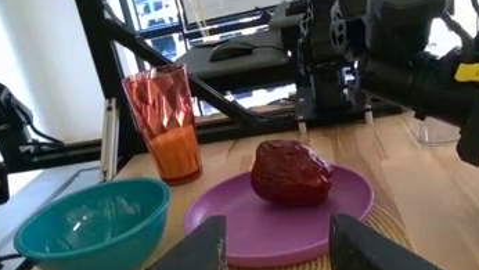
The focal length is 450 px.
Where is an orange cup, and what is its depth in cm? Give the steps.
Location: (155, 87)
Edge pixels: (152, 69), (183, 182)
Apparent span = √((183 − 152)² + (182 − 69)²) = 117 px
Physical span ≈ 16.6 cm
Depth = focal length × physical span / apparent span = 450 × 16.6 / 117 = 63.8 cm
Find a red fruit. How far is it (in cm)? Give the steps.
Location: (291, 176)
Edge pixels: (253, 165), (331, 182)
Apparent span = √((331 − 253)² + (182 − 165)²) = 80 px
Physical span ≈ 8.3 cm
Depth = focal length × physical span / apparent span = 450 × 8.3 / 80 = 46.7 cm
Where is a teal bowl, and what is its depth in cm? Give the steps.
Location: (107, 251)
Edge pixels: (30, 259), (167, 213)
Apparent span = √((167 − 30)² + (259 − 213)²) = 145 px
Physical span ≈ 12.3 cm
Depth = focal length × physical span / apparent span = 450 × 12.3 / 145 = 38.2 cm
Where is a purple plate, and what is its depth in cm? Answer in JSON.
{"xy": [276, 236], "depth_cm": 44.8}
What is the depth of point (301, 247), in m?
0.422
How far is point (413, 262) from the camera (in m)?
0.078
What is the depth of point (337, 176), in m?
0.505
